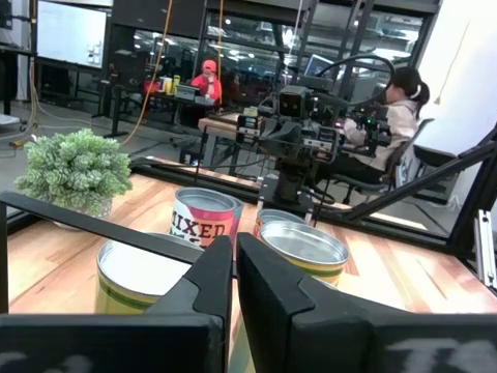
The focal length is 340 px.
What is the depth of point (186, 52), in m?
4.176
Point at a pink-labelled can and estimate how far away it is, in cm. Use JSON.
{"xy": [203, 213], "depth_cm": 26.1}
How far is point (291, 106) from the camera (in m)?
0.587
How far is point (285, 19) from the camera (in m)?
3.980
